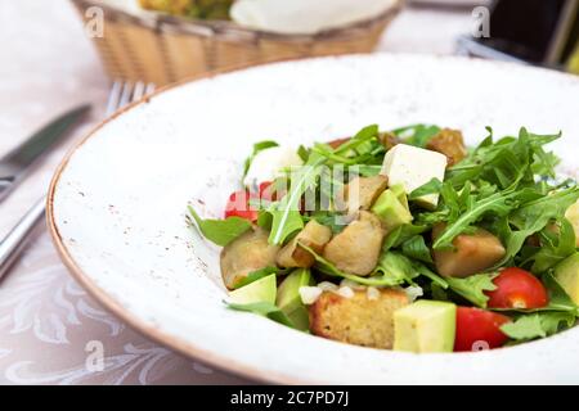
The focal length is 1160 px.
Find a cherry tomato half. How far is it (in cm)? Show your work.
Pixel: (517, 290)
Endpoints: (487, 292), (546, 292)
Span in the image = 546 - 487 = 59 px
Actual span ~ 2.4 cm
Depth = focal length * actual span / span in the image = 1160 * 2.4 / 59 = 47.2 cm
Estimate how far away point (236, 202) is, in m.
0.534
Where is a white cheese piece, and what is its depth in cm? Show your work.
Pixel: (414, 170)
Endpoints: (386, 154), (443, 180)
Span in the image = sqrt((443 - 386)**2 + (180 - 154)**2) = 63 px
Actual span ~ 2.7 cm
Depth = focal length * actual span / span in the image = 1160 * 2.7 / 63 = 49.7 cm
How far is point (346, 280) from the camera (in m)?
0.467
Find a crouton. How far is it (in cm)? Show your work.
Pixel: (358, 317)
Endpoints: (310, 320), (408, 303)
Span in the image = sqrt((408 - 310)**2 + (320 - 303)**2) = 99 px
Actual span ~ 3.8 cm
Depth = focal length * actual span / span in the image = 1160 * 3.8 / 99 = 44.5 cm
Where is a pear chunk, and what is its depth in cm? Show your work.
Pixel: (467, 253)
Endpoints: (434, 260), (503, 247)
Span in the image = sqrt((503 - 434)**2 + (260 - 247)**2) = 70 px
Actual span ~ 2.9 cm
Depth = focal length * actual span / span in the image = 1160 * 2.9 / 70 = 48.1 cm
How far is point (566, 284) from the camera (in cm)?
47.4
